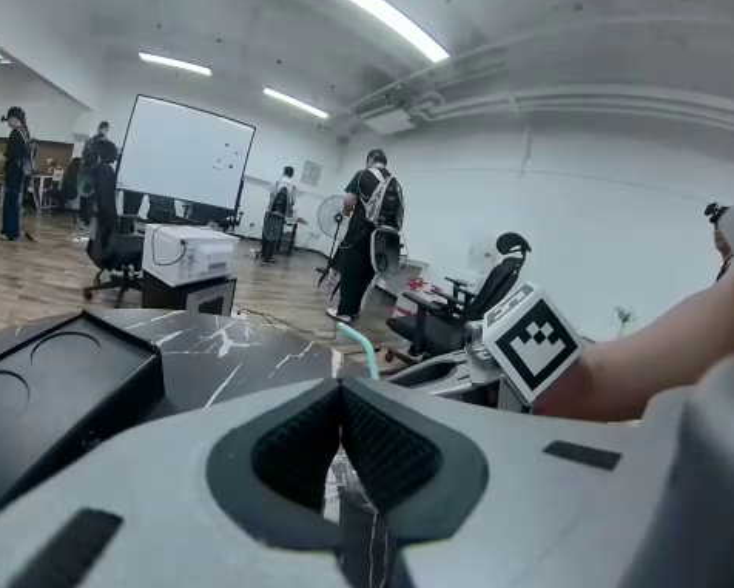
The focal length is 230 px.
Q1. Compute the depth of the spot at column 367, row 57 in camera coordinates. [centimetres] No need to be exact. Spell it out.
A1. Two hundred twenty-four centimetres

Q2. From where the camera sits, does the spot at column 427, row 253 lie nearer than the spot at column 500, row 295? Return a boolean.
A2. False

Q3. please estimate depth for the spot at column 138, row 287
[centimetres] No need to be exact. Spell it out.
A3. One hundred thirty-two centimetres

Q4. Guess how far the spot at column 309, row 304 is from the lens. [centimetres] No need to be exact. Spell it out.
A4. Two hundred sixty-one centimetres

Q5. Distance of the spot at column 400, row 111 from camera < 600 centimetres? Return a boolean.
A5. True

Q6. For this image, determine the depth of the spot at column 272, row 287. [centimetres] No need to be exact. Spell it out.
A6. Two hundred seventy-two centimetres

